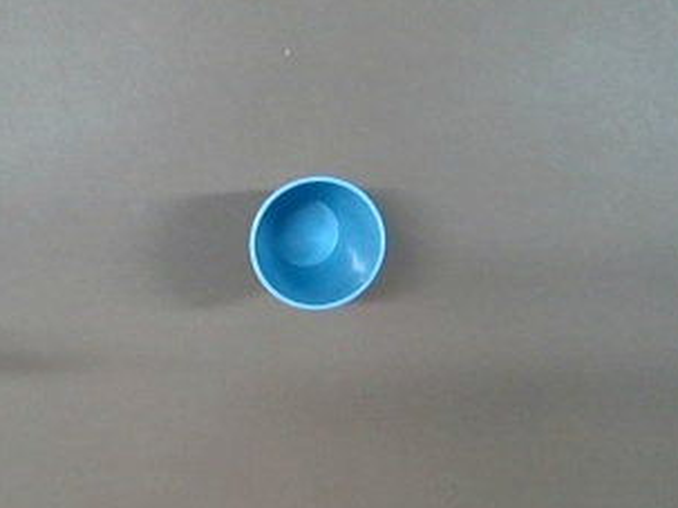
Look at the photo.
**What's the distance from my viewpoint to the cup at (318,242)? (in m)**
Roughly 0.608m from the viewpoint.

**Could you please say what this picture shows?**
The picture shows a round blue cup seen from above on a plain grey-brown surface.

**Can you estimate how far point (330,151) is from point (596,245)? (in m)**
Best guess: 0.201m.

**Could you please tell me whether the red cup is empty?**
The cup does look empty, but it is blue rather than red.

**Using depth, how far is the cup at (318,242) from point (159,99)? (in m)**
About 0.148m, straight-line.

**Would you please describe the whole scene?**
A single blue cup stands upright near the middle of a plain grey-brown surface, viewed from above so that its inside is visible. Soft shadows fall on either side of it, and a tiny pale speck lies on the surface above it in the view. The rest of the surface is bare.

